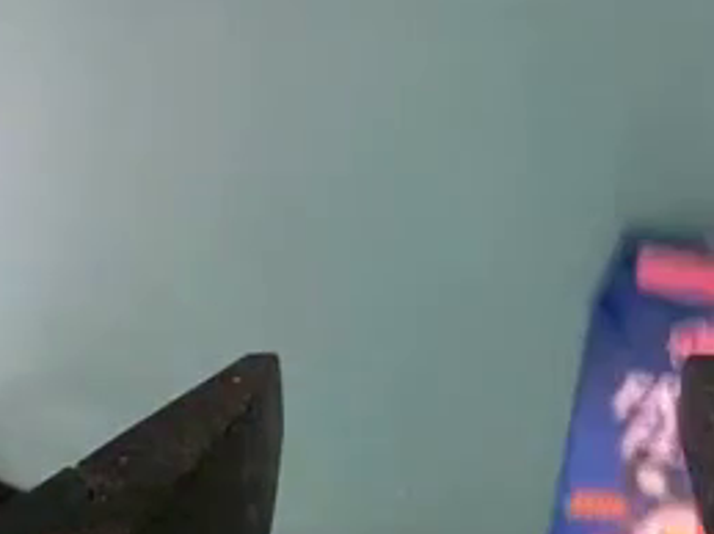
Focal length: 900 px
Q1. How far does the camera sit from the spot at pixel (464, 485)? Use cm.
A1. Roughly 27.1 cm from the viewpoint.

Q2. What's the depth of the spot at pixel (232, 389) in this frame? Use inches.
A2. Looks like 3.8 in.

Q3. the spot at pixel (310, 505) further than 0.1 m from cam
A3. Yes

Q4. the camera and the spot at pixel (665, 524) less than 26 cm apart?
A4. Yes

